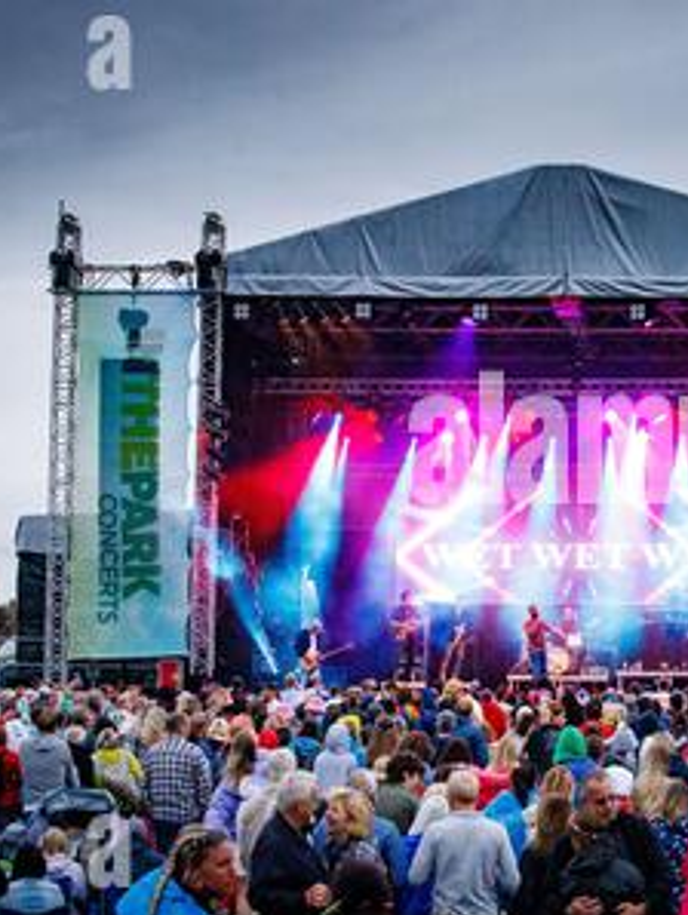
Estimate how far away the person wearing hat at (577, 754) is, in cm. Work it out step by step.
Opposite edges: (558, 733), (594, 770)
Physical span: about 30.3 cm
Span in pixels = sqrt((594 - 558)^2 + (770 - 733)^2) = 52 px
Focal length: about 1980 px
Depth = focal length * physical span / span in pixels = 1980 * 30.3 / 52 = 1153.7 cm
